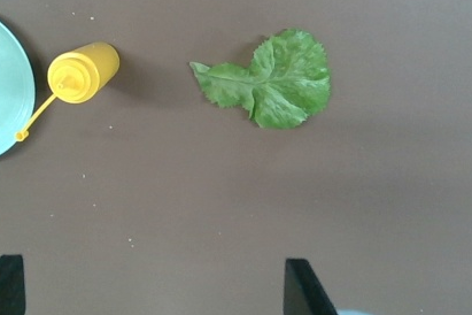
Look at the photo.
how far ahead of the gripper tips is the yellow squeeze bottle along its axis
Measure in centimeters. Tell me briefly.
Around 24.0 centimetres to go.
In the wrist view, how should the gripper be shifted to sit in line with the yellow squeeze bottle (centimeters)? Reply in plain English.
8.4 centimetres to the left and 6.2 centimetres up to line up with the yellow squeeze bottle.
